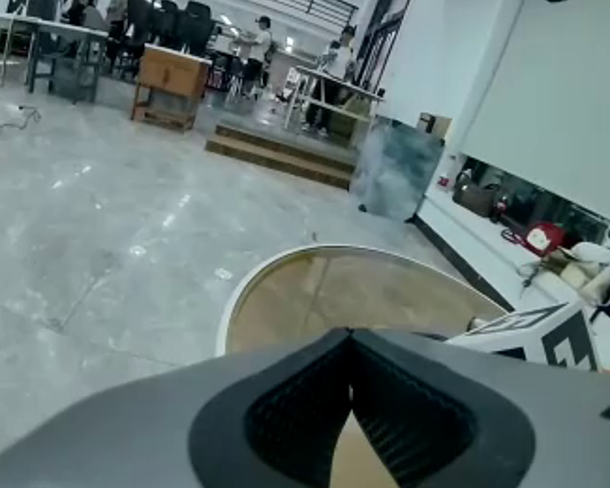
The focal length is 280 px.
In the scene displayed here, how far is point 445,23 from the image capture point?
213.2cm

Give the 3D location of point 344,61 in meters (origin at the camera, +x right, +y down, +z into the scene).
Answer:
(0.445, -2.247, 3.007)

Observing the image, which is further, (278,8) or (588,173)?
(278,8)

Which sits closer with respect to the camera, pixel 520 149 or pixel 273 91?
pixel 520 149

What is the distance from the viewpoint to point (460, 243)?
1.798m

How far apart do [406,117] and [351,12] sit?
2.461 m

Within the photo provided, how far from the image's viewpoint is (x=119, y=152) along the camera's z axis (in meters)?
1.718

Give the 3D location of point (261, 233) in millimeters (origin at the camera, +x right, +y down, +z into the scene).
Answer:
(-221, -50, 1463)

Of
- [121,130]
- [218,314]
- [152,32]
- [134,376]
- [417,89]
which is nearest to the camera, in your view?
[134,376]

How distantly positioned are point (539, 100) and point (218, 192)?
2.217 metres

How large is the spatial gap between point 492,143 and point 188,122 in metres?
2.843

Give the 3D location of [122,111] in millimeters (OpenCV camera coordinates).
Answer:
(-1993, -1321, 2604)

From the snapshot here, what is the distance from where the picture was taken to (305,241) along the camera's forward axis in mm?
1544

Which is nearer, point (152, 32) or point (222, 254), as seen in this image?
point (222, 254)

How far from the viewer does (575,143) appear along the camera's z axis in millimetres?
1131

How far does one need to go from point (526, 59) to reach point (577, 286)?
1.680 meters

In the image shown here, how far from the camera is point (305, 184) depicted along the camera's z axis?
2.403m

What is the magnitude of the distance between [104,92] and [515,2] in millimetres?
4140

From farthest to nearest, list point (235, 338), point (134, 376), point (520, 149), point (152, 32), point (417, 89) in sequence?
point (152, 32) → point (417, 89) → point (520, 149) → point (134, 376) → point (235, 338)

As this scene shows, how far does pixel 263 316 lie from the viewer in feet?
1.369

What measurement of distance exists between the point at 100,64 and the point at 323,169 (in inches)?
106.21

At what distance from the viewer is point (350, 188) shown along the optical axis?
2.660 metres

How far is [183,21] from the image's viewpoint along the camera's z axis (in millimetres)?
2565
